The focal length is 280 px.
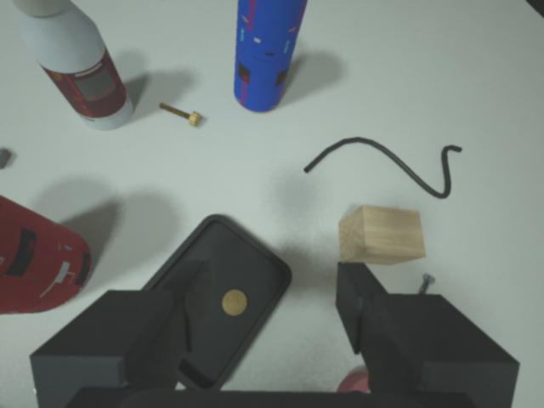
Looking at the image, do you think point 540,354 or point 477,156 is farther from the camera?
point 477,156

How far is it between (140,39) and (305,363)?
0.371 m

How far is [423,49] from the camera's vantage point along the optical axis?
387mm

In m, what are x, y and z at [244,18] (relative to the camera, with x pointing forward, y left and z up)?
(0.212, 0.021, 0.142)

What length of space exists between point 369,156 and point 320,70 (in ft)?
0.412

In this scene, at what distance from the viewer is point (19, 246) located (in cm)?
14.4

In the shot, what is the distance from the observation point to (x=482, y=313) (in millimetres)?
268

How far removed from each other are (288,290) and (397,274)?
4.27 inches

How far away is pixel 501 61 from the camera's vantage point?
406 mm

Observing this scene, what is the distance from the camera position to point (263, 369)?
221mm

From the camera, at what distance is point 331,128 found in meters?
0.314

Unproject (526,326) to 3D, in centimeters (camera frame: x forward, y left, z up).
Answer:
(27.0, -24.8, -12.0)

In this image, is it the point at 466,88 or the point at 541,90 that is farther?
the point at 541,90

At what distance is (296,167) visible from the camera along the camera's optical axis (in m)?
0.289

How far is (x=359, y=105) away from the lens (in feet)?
1.089

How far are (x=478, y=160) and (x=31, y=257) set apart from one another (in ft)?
1.409

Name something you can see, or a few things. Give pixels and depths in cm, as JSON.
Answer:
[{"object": "can", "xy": [264, 50], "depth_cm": 22.7}, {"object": "bolt", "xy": [427, 284], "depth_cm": 26.1}, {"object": "block", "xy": [381, 235], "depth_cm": 22.1}, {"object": "bottle", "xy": [76, 60], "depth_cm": 19.5}, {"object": "coin", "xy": [234, 303], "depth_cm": 22.9}, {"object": "tray", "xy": [228, 274], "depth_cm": 23.8}]

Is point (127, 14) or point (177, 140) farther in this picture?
point (127, 14)
